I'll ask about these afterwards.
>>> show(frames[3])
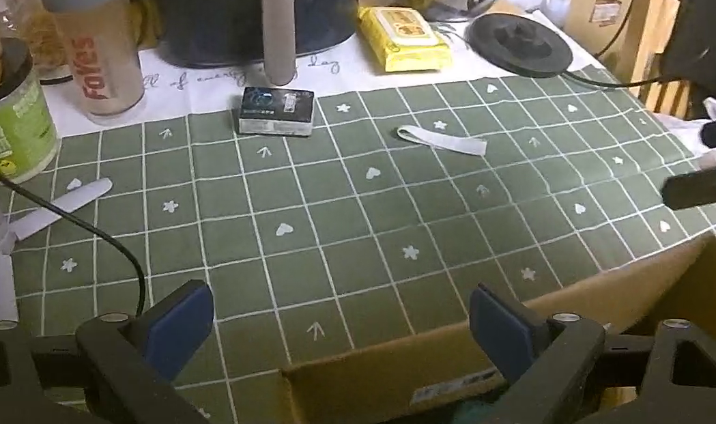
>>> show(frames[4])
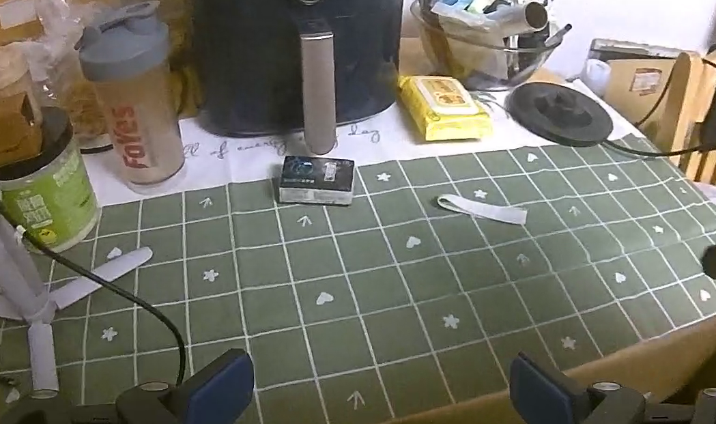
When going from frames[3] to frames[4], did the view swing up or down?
Up

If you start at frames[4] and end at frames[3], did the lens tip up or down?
Down

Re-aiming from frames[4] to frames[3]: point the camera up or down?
Down

